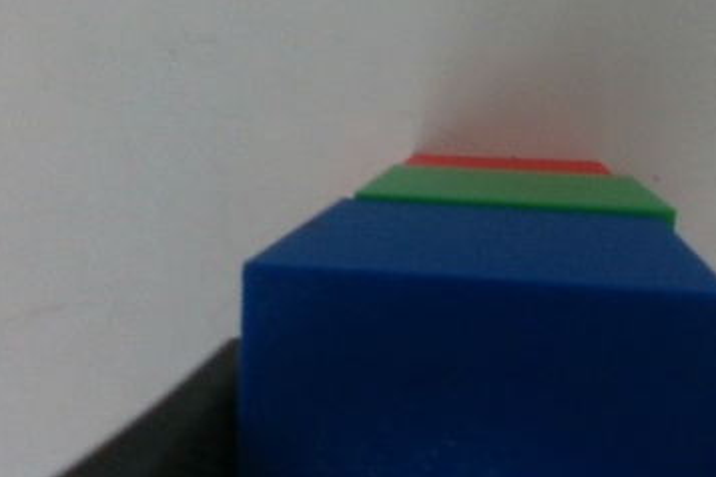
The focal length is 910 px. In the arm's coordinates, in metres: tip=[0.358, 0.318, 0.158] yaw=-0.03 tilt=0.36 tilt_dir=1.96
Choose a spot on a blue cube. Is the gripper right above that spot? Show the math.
Blue cube: at (492, 389)
Going straight down, the gripper lands at: (492, 406)
Gap right in the image ≈ 0.002 m
Gap up in the image ≈ 0.008 m
Image right, in the arm's axes = (cos(yaw), sin(yaw)) = (cos(-0.03), sin(-0.03)) = (1.000, -0.030)
Image up, in the arm's axes = (-sin(yaw), cos(yaw)) = (0.030, 1.000)
Move = gap right * image right + gap up * image up = 0.002 * (1.000, -0.030) + 0.008 * (0.030, 1.000) = (0.002, 0.008) m
New position = tip + move = (0.358, 0.318) + (0.002, 0.008) = (0.360, 0.326) m
Length of the move = sqrt(0.002^2 + 0.008^2) = 0.008 m
Lined up (within 0.02 m)? 0.008 < 0.02, so yes
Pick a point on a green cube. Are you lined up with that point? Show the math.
Green cube: at (516, 193)
Going straight down, the gripper lands at: (492, 406)
Gap right in the image ≈ -0.001 m
Gap up in the image ≈ 0.024 m
Image right, in the arm's axes = (cos(yaw), sin(yaw)) = (cos(-0.03), sin(-0.03)) = (1.000, -0.030)
Image up, in the arm's axes = (-sin(yaw), cos(yaw)) = (0.030, 1.000)
Move = gap right * image right + gap up * image up = -0.001 * (1.000, -0.030) + 0.024 * (0.030, 1.000) = (0.000, 0.024) m
New position = tip + move = (0.358, 0.318) + (0.000, 0.024) = (0.358, 0.342) m
Length of the move = sqrt(0.000^2 + 0.024^2) = 0.024 m
Lined up (within 0.02 m)? 0.024 >= 0.02, so no
